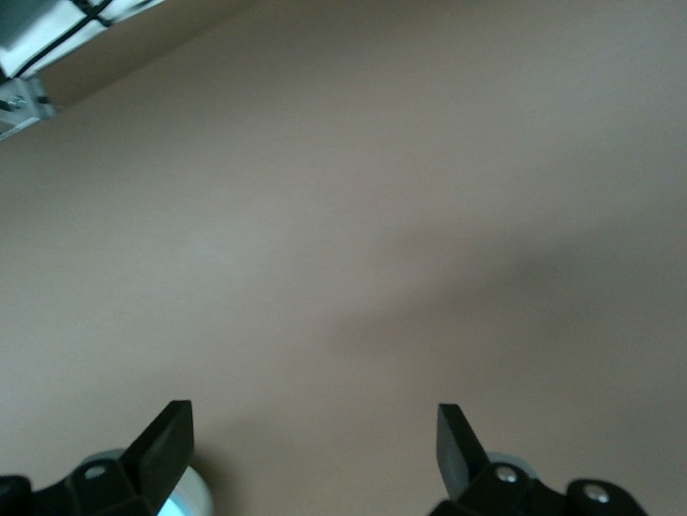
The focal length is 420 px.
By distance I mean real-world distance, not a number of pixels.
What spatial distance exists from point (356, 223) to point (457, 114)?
131 mm

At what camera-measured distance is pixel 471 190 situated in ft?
1.210

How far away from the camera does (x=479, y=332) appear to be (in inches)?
14.89

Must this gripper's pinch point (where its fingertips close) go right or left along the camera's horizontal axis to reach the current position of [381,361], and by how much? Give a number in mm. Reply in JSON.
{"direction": "right", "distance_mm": 44}

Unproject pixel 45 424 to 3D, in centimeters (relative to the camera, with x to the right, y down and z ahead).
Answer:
(-30.1, 16.4, 41.2)

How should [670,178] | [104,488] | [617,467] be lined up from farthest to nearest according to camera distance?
1. [617,467]
2. [670,178]
3. [104,488]

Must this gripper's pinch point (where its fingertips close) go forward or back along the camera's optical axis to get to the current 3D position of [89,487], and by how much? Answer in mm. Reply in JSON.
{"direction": "back", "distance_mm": 65}

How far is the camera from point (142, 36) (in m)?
0.372

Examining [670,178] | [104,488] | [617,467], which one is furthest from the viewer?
[617,467]

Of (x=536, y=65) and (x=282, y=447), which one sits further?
(x=282, y=447)

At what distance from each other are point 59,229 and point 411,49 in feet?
1.212

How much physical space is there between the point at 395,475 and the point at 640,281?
0.286 metres

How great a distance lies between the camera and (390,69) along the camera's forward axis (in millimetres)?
366

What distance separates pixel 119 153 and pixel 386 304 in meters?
0.287

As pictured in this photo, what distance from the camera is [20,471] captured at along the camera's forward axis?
16.42 inches

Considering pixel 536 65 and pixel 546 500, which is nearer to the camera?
pixel 546 500

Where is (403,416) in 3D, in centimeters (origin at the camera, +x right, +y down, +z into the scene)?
(5.4, 14.8, 39.0)

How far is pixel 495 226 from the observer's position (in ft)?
1.211

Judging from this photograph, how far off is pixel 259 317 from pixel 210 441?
0.438 feet

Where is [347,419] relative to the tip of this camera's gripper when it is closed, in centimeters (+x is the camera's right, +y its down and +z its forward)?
(1.2, 9.2, 23.0)

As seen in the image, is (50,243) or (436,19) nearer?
(436,19)

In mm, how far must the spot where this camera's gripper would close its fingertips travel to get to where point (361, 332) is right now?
224

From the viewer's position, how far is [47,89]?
38.1cm

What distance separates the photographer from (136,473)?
11.3 centimetres

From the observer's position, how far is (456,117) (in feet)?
1.200

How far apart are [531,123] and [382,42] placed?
0.489 feet

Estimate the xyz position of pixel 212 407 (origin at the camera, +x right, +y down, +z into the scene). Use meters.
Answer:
(-0.130, 0.144, 0.401)
